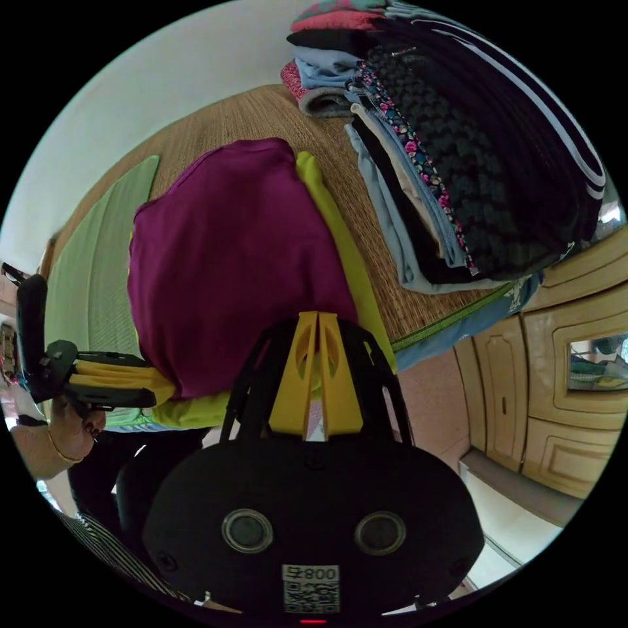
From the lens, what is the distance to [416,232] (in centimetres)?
21.2

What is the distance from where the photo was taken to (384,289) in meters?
0.244

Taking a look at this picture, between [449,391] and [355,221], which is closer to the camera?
[355,221]

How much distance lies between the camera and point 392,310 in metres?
0.239

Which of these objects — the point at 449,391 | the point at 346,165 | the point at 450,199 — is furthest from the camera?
the point at 449,391

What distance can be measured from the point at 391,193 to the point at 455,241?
0.125m

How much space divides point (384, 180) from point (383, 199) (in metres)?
0.032

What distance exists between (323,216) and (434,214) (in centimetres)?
14.5

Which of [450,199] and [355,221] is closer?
[450,199]

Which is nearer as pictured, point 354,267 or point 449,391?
point 354,267

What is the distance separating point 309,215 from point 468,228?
19.5 cm

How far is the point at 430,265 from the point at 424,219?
0.066m

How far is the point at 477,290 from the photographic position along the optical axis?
24.0cm

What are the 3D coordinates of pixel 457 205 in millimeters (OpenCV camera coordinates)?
(153, -126, 140)

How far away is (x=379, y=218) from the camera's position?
0.255 meters

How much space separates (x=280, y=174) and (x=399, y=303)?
27.8 centimetres

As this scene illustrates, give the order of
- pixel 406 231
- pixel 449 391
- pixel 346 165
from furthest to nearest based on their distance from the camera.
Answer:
pixel 449 391, pixel 346 165, pixel 406 231

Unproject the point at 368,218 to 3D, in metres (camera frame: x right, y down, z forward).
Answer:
(0.084, -0.167, 0.264)

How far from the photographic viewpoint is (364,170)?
0.895 feet

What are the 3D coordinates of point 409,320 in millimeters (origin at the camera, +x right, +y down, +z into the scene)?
(128, -1, 236)

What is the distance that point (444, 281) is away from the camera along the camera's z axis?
0.208 metres

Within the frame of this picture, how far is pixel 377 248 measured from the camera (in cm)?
25.5

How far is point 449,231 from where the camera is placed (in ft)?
0.539
